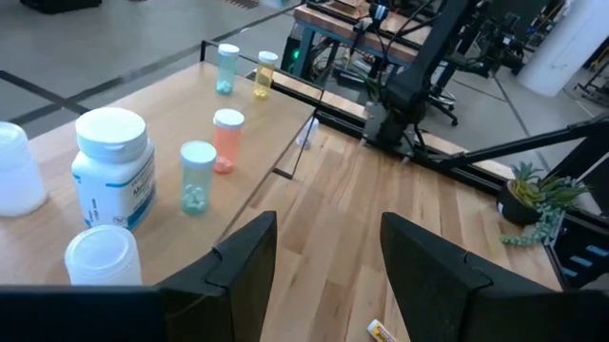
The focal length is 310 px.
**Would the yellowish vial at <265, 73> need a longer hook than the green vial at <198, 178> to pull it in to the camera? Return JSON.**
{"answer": "yes"}

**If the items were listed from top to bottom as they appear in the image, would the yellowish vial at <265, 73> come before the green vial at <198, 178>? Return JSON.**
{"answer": "yes"}

